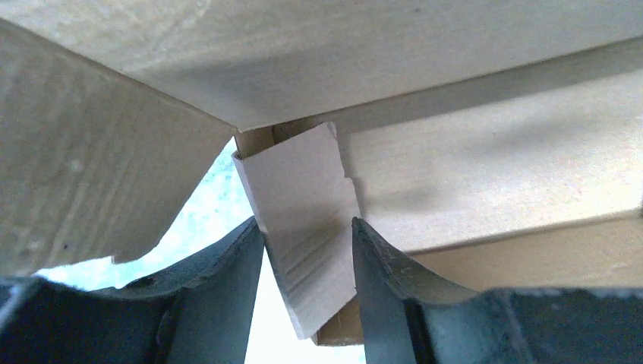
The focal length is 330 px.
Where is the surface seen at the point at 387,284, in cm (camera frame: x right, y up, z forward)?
(1.5, -2.3, 7.4)

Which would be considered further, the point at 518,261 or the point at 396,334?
the point at 518,261

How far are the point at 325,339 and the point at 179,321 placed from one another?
0.380 ft

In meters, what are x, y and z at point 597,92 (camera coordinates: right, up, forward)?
(0.124, 0.040, 0.145)

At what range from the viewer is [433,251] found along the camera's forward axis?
17.6cm

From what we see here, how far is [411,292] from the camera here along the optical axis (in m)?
0.067

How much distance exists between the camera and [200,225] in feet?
0.615

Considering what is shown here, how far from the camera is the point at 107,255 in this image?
8.2 cm

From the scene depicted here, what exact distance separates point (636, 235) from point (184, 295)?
198 millimetres

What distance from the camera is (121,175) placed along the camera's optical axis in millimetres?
75

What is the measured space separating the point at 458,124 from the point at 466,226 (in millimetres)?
57

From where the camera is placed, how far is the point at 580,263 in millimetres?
154

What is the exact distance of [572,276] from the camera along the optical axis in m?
0.149

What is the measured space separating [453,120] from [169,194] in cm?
12.5

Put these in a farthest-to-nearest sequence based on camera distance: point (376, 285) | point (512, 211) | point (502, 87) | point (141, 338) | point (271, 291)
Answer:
point (271, 291) → point (512, 211) → point (502, 87) → point (376, 285) → point (141, 338)

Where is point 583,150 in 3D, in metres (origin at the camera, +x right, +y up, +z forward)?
(0.125, 0.015, 0.155)

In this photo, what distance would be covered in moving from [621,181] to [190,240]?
230 millimetres

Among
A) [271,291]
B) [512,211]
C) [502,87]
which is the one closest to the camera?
[502,87]

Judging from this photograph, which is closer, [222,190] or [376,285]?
[376,285]

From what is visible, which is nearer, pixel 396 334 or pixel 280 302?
pixel 396 334

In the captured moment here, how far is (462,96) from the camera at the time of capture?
0.489 feet

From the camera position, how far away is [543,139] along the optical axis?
0.506 feet

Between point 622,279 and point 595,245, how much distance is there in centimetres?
2.0
